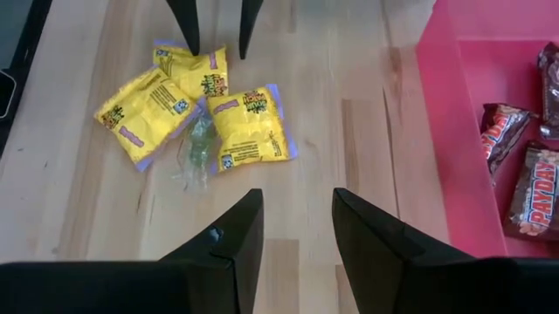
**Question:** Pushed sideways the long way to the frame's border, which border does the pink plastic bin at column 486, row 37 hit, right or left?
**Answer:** left

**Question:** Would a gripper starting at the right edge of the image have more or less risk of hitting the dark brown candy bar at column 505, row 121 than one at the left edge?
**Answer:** more

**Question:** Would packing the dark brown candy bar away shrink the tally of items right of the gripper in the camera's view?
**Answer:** yes

